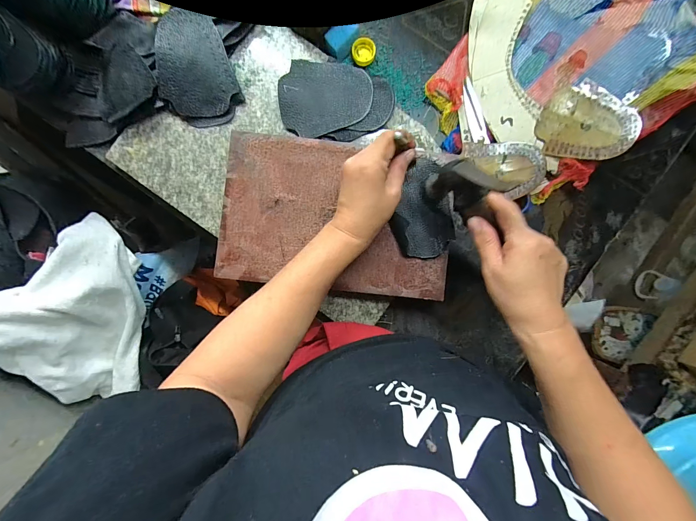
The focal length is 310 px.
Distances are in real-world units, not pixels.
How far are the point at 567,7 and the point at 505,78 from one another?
11.6 centimetres

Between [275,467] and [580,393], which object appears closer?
[275,467]

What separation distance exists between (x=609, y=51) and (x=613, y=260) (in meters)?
1.01

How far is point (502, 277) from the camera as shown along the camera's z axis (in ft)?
0.94

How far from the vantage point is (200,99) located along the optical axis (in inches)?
15.25

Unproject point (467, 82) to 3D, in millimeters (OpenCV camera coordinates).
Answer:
(158, -235, 412)

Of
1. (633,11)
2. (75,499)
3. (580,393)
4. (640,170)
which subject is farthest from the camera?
(640,170)

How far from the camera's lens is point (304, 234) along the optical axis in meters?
0.38

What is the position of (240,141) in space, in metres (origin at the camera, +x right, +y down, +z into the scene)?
(-0.131, -0.145, 0.379)

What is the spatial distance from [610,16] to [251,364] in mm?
570

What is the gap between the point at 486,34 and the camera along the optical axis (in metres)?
0.40

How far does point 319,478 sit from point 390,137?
11.01 inches

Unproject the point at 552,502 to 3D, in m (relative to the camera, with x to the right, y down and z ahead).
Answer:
(0.117, 0.138, 0.178)

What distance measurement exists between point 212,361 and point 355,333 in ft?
0.56

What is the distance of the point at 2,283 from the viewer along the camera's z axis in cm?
59.5

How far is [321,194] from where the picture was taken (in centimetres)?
38.1

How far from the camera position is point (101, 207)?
0.68m

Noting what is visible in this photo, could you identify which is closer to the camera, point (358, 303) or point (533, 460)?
point (533, 460)

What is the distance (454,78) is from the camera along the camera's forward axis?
1.347 feet

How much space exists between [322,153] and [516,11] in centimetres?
29.8

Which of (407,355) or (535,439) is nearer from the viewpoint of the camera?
(535,439)

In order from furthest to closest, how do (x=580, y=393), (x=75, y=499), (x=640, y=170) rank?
(x=640, y=170), (x=580, y=393), (x=75, y=499)

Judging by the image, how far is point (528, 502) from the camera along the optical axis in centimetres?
17.8
